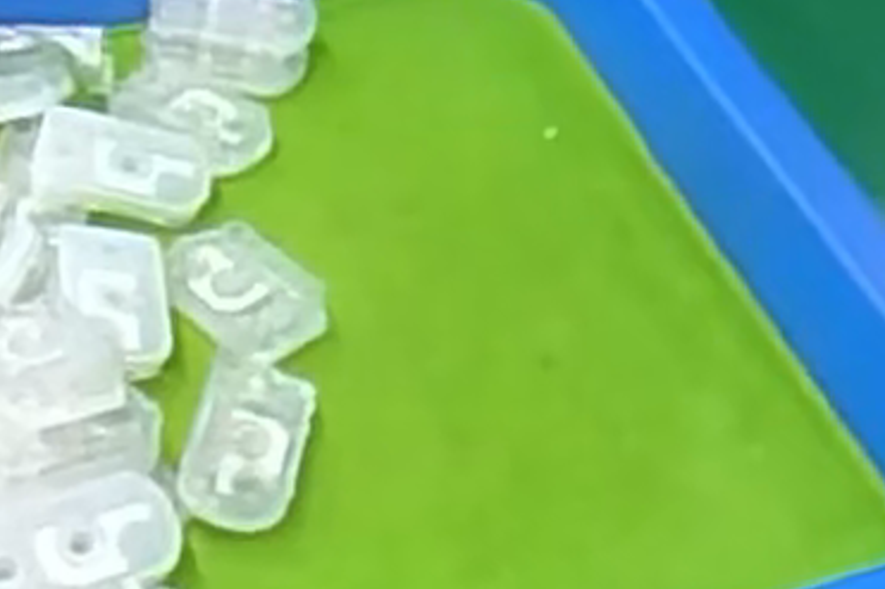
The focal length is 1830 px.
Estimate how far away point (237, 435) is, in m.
0.34
